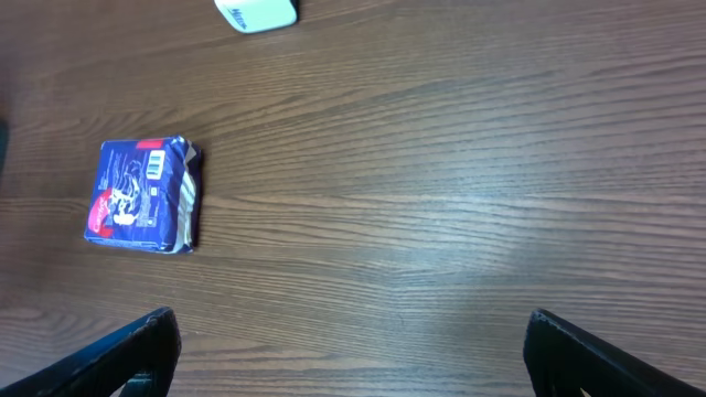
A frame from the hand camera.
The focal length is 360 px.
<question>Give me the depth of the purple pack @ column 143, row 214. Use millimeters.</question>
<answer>397</answer>
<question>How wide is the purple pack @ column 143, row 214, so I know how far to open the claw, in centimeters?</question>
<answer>12.8</answer>
